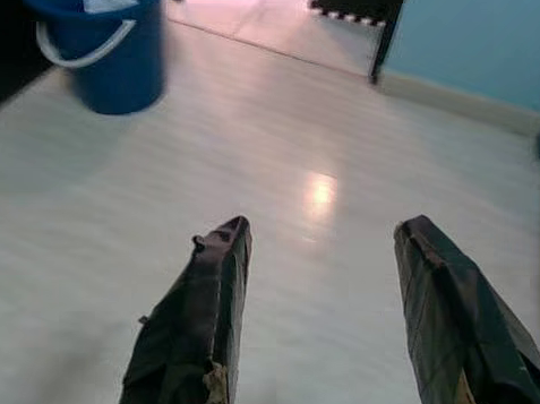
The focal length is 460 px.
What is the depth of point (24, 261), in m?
0.84
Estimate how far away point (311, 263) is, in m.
0.85
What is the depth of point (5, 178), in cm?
92.8
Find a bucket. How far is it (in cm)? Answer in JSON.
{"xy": [111, 49], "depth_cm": 92.2}
